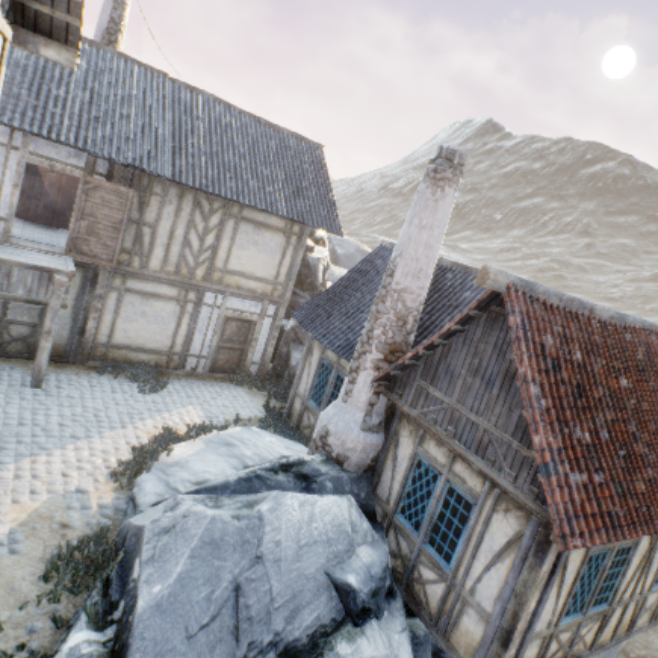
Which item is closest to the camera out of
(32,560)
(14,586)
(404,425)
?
(14,586)

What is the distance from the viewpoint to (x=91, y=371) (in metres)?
14.5

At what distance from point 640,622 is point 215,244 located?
14.3 m

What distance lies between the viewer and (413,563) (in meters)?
8.73

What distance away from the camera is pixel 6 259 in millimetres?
11399

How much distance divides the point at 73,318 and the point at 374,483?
9701 millimetres

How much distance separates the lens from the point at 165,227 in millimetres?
14507

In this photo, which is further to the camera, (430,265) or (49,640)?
(430,265)

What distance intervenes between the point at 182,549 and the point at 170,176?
10.2 metres

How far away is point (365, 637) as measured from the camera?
296 inches

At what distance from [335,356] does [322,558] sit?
607 centimetres

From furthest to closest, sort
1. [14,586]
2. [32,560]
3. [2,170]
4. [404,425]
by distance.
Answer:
[2,170] → [404,425] → [32,560] → [14,586]

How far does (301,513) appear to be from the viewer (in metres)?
8.02

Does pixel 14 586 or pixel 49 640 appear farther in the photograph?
pixel 14 586

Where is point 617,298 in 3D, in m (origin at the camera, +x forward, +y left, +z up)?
(59.10, -37.23, 3.95)

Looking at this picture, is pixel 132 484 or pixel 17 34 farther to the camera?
pixel 132 484

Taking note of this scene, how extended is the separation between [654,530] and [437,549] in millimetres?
3439

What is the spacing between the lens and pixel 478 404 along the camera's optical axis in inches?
309

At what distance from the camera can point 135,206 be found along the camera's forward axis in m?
14.0

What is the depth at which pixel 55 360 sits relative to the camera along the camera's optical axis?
1428cm

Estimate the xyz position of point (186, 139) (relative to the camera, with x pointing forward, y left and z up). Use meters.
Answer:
(14.75, 4.19, 5.69)

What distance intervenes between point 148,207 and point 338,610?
37.5 ft

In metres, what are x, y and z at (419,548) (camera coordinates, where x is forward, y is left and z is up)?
(8.67, -1.66, -3.91)
